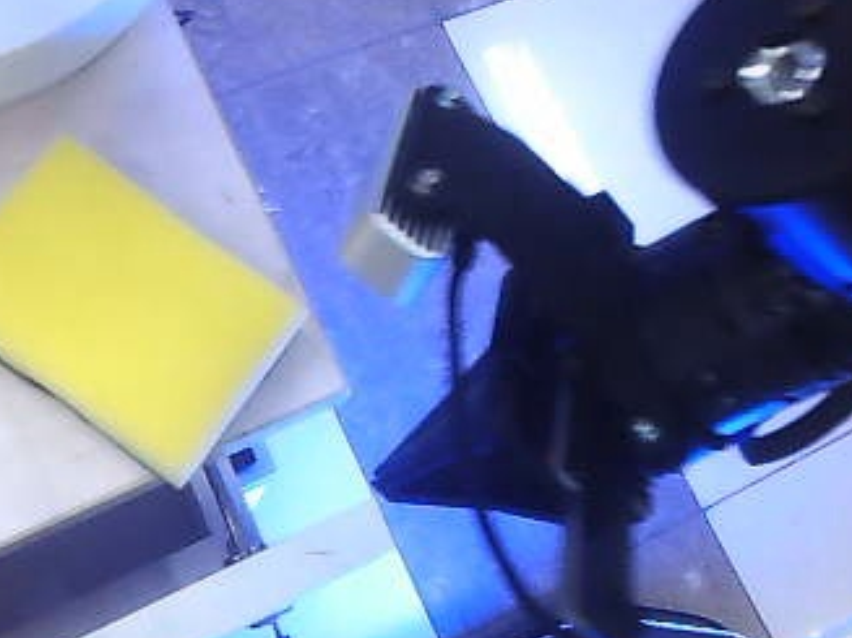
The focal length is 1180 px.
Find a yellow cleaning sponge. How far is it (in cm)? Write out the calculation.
Location: (84, 285)
Opposite edges: (53, 390), (177, 219)
Span in pixels = sqrt((177 - 53)^2 + (390 - 219)^2) = 211 px
True span ≈ 6.6 cm
Distance from the camera = focal length * true span / span in pixels = 1180 * 6.6 / 211 = 36.9 cm
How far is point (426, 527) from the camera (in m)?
1.14
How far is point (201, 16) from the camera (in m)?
1.30
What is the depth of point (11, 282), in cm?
37.0
